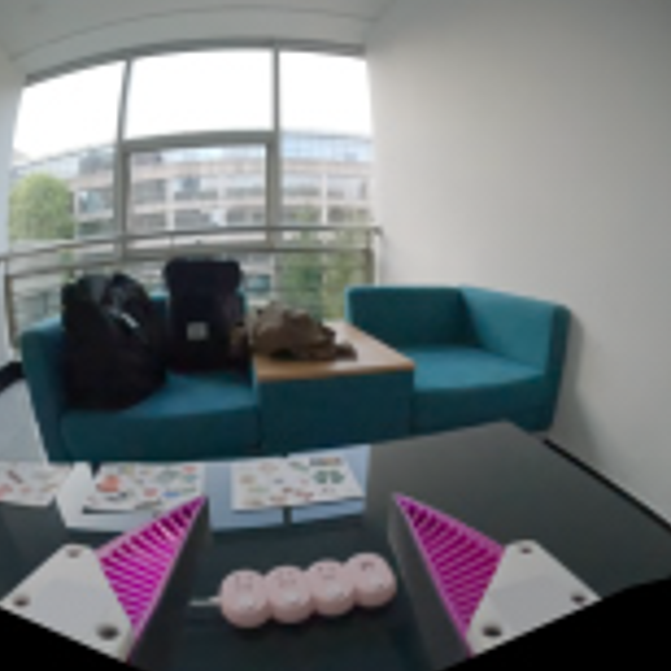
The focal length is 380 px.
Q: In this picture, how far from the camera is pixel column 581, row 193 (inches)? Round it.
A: ~44 inches
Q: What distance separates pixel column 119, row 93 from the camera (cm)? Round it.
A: ~242 centimetres
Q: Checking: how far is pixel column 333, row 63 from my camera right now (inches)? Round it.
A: ~112 inches
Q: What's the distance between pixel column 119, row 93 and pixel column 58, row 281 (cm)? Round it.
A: ~176 centimetres
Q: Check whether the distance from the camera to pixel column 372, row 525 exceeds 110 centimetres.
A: nope
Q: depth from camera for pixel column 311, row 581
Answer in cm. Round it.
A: ~36 centimetres
